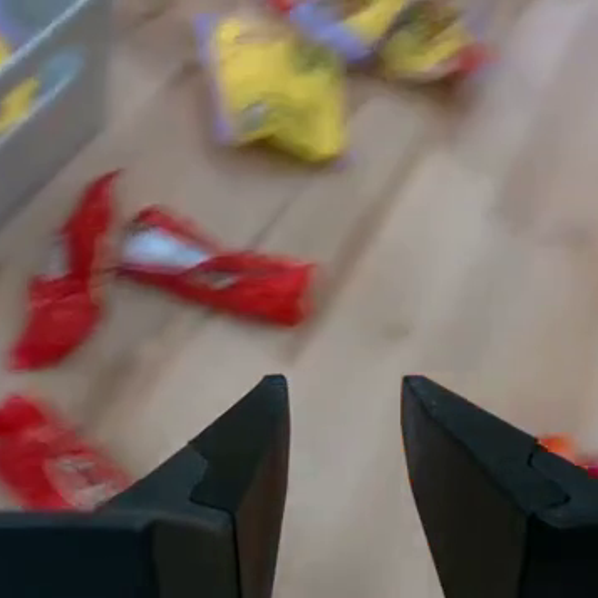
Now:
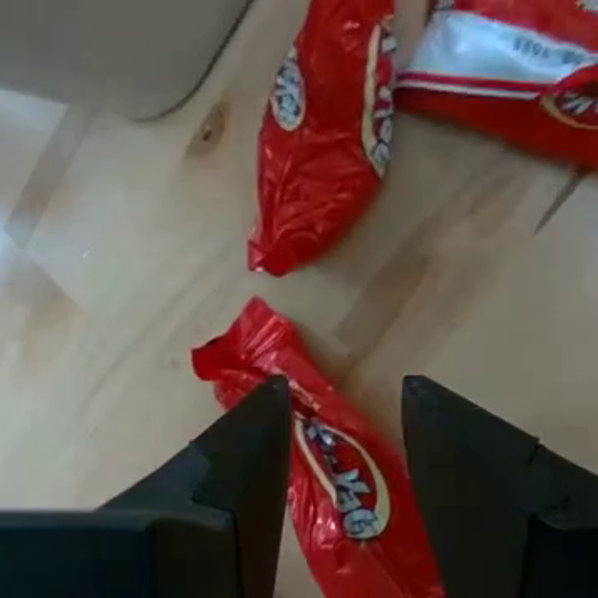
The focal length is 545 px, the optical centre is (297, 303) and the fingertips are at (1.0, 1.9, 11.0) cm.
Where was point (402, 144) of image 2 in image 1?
[116, 297]
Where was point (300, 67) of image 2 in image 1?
[63, 246]
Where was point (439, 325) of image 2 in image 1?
[138, 401]
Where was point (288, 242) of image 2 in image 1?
[48, 347]
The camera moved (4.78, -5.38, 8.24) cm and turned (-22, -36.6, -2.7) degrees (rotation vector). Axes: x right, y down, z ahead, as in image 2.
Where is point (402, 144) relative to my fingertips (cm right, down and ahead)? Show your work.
Same point in image 1: (116, 297)
Lens distortion: small
With the camera's turn undone = (116, 297) rotated by (22, 36.6, 2.7) degrees = (487, 67)
Parallax in x = 487 - 402 = 85 px
Pixels from centre = 487 - 297 = 190 px
Depth = (focal length × move right - pixels from centre × move ahead) / parallax = (545 × 4.78 - 190 × 8.24) / 85 = (2605.1 - 1565.6) / 85 = 1039.5 / 85 = 12.2 cm
Right of the camera = (x - centre x) × depth / focal length = (402 - 297) × 12.2 / 545 = 2.4 cm
Down from the camera = (y - centre y) × depth / focal length = (144 - 303) × 12.2 / 545 = -3.6 cm
Offset = (right, down, depth) - fingertips = (2.4, -3.6, 12.2) - (1.0, 1.9, 11.0) = (1.4, -5.5, 1.2) cm
Between the fingers? no
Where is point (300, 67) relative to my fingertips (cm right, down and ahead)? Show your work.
Same point in image 1: (63, 246)
Lens distortion: small
With the camera's turn undone = (63, 246) rotated by (22, 36.6, 2.7) degrees = (434, 14)
Parallax in x = 434 - 300 = 134 px
Pixels from centre = 434 - 297 = 137 px
Depth = (focal length × move right - pixels from centre × move ahead) / parallax = (545 × 4.78 - 137 × 8.24) / 134 = (2605.1 - 1128.88) / 134 = 1476.22 / 134 = 11.0 cm
Right of the camera = (x - centre x) × depth / focal length = (300 - 297) × 11.0 / 545 = 0.1 cm
Down from the camera = (y - centre y) × depth / focal length = (67 - 303) × 11.0 / 545 = -4.8 cm
Offset = (right, down, depth) - fingertips = (0.1, -4.8, 11.0) - (1.0, 1.9, 11.0) = (-0.9, -6.7, 0.0) cm
Between the fingers? no
